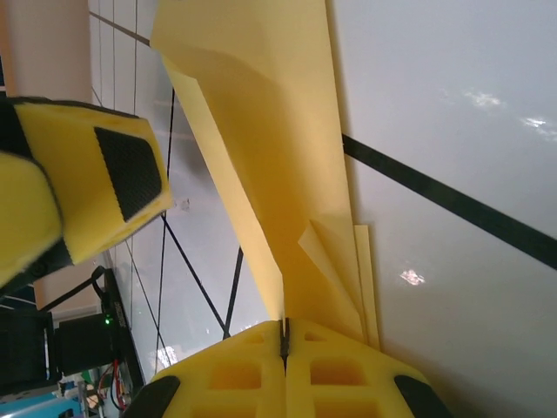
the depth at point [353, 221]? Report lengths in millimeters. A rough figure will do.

82 millimetres from the camera.

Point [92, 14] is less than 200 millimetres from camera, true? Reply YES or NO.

NO

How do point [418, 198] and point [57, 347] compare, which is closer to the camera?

Point [418, 198] sits closer.

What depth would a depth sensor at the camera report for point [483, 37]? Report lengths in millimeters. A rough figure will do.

Maybe 55 millimetres.

